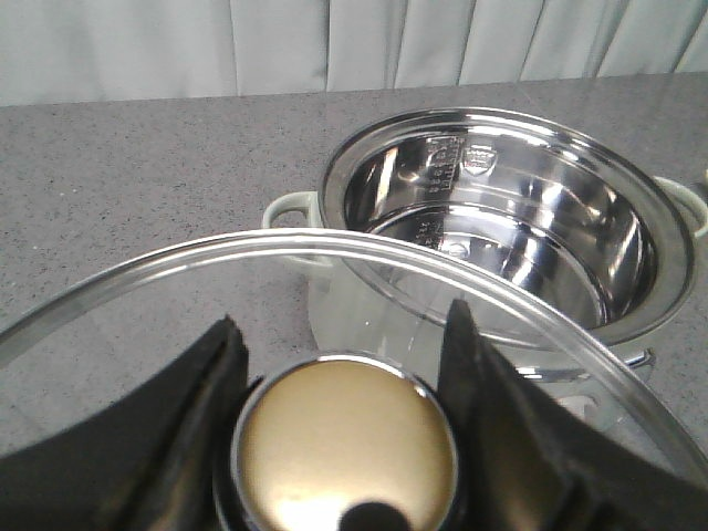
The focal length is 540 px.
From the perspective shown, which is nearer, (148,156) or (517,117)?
(517,117)

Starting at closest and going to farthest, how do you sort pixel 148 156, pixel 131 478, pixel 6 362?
1. pixel 131 478
2. pixel 6 362
3. pixel 148 156

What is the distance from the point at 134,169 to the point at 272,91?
218 mm

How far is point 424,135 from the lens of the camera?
1.405 feet

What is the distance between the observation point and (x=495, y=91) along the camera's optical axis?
76.0cm

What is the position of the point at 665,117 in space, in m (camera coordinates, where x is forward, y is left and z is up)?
(0.735, -0.417, 0.165)

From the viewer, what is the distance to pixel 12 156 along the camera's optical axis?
1.880 feet

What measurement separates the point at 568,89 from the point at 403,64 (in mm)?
248

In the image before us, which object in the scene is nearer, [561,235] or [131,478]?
[131,478]

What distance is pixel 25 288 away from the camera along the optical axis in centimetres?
44.4

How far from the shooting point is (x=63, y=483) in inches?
2.47

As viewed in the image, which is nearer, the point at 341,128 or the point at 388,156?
the point at 388,156

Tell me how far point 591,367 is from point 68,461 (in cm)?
14.6

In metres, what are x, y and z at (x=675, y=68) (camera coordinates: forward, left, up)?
(0.841, -0.493, 0.266)

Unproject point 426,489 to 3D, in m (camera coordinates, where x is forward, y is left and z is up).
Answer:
(0.090, -0.012, -0.041)

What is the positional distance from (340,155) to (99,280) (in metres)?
0.23

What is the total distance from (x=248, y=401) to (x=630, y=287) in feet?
1.04

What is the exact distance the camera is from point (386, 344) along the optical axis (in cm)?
28.9

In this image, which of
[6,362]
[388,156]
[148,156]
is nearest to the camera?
[6,362]

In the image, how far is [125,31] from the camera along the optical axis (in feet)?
2.02

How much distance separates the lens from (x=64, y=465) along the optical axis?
0.07 meters

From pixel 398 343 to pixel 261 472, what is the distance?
0.19 metres

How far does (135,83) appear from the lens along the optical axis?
2.170 feet
